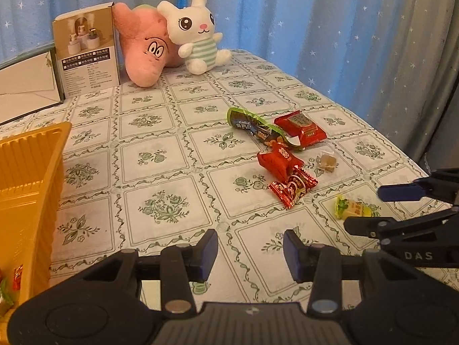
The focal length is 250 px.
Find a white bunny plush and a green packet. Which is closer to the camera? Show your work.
White bunny plush: pixel (190, 25), depth: about 44.3 cm
Green packet: pixel (240, 118), depth: about 34.1 cm
Depths: 34.1 < 44.3
Closer to the camera: green packet
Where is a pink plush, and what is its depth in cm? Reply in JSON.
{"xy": [147, 47], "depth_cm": 45.2}
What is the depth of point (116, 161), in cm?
29.5
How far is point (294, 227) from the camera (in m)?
0.246
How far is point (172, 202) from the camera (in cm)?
25.6
